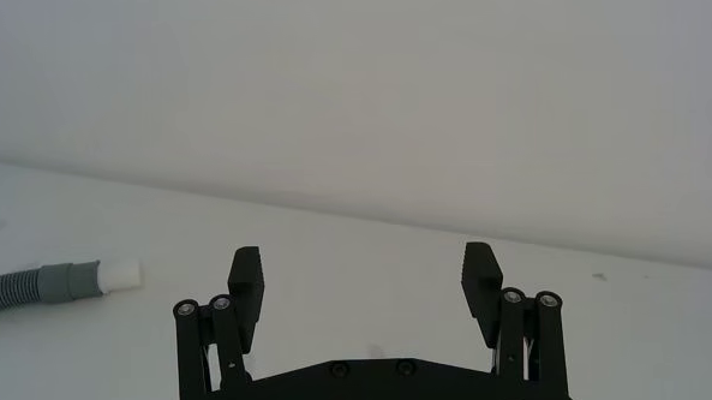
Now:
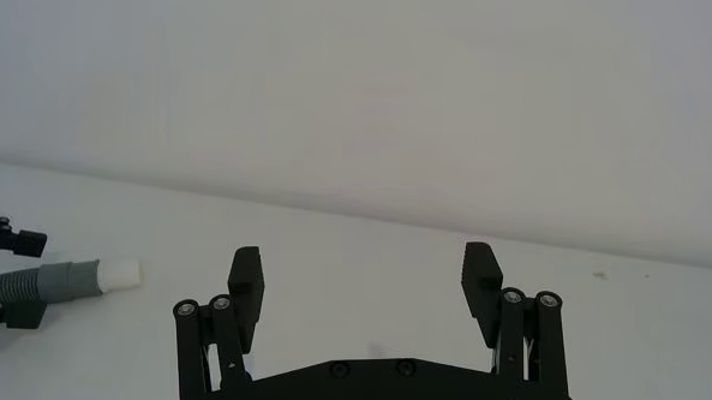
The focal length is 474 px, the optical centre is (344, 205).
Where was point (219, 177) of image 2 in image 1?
[218, 178]
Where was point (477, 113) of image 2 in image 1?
[476, 114]
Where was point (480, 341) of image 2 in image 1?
[480, 341]
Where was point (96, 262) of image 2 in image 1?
[96, 263]
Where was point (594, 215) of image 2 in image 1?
[594, 215]
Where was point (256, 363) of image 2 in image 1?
[255, 363]
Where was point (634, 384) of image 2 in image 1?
[633, 385]
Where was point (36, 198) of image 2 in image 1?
[36, 199]
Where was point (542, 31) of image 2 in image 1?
[540, 32]
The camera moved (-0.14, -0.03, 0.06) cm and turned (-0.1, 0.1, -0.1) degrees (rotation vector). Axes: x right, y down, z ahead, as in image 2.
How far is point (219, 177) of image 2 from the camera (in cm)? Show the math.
Match in image 1: (218, 178)
Lens distortion: small
Corrected for the turn = (218, 178) rotated by (0.1, -0.1, 0.1) degrees = (217, 177)
Parallax in x = 217 - 219 = -2 px, too small to triangulate
Depth by eye: about 47.7 cm
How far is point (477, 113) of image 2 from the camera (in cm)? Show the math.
Match in image 1: (476, 114)
Lens distortion: small
Corrected for the turn = (476, 114) rotated by (0.1, -0.1, 0.1) degrees = (475, 113)
Parallax in x = 475 - 477 = -2 px, too small to triangulate
Depth by eye: about 38.8 cm
